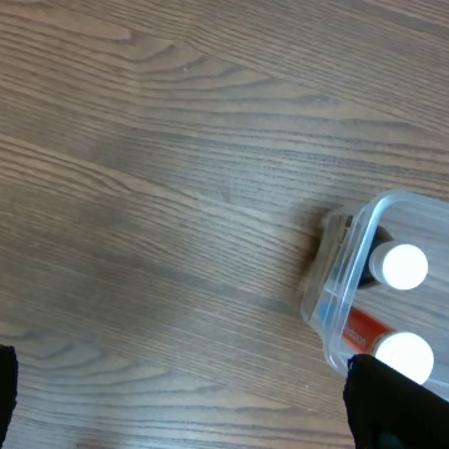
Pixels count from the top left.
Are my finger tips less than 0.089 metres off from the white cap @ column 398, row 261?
no
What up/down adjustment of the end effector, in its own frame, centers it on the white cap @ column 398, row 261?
0.061 metres down
